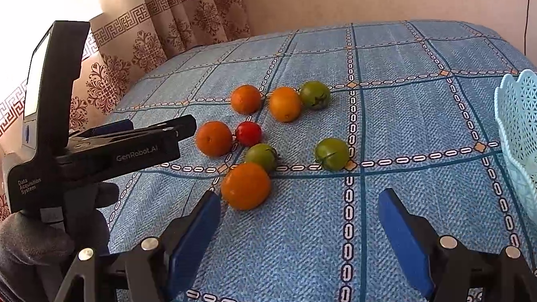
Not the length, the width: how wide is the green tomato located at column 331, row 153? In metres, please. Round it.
Approximately 0.03 m.
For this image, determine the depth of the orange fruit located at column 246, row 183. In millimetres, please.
Depth: 187 mm.
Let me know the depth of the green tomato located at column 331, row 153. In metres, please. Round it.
0.20 m or so.
